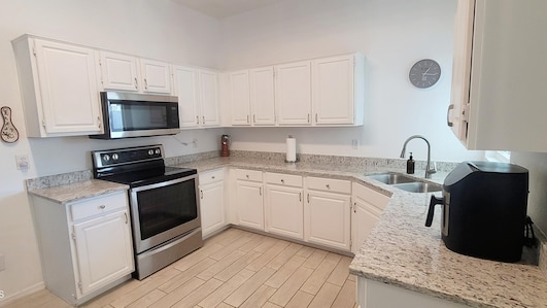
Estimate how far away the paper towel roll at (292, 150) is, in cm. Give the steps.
Opposite edges: (291, 135), (291, 162)
Actual size ≈ 34.9 cm
Size in pixels = 162 - 135 = 27 px
Focal length ≈ 270 px
Depth = focal length · actual size / size in pixels = 270 · 34.9 / 27 = 349.0 cm
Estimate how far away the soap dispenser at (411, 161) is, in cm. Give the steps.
Opposite edges: (411, 152), (410, 174)
Actual size ≈ 22.2 cm
Size in pixels = √((411 - 410)² + (174 - 152)²) = 22 px
Depth = focal length · actual size / size in pixels = 270 · 22.2 / 22 = 272.5 cm
